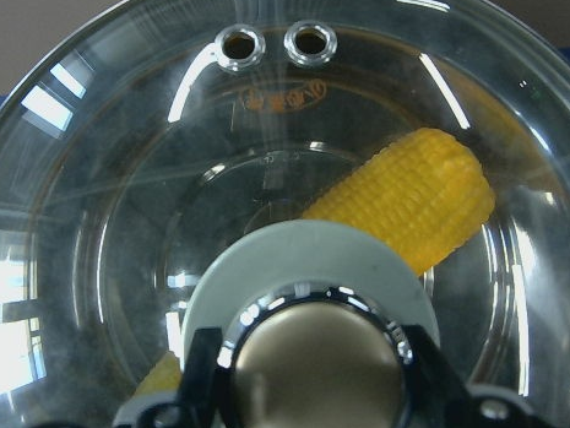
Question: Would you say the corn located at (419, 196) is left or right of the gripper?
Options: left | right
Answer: right

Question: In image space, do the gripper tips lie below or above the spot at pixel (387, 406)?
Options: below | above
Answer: above

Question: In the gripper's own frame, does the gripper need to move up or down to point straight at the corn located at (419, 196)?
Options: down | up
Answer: up

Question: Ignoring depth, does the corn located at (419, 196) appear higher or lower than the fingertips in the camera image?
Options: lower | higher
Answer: higher

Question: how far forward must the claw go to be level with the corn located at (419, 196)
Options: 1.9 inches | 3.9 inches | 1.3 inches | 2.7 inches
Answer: 2.7 inches

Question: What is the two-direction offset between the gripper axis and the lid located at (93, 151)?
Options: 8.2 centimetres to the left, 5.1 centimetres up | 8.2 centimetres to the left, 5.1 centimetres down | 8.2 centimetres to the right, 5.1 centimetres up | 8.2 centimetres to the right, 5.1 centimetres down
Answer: 8.2 centimetres to the left, 5.1 centimetres up

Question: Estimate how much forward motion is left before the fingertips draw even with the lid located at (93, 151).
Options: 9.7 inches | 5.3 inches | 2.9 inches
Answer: 2.9 inches

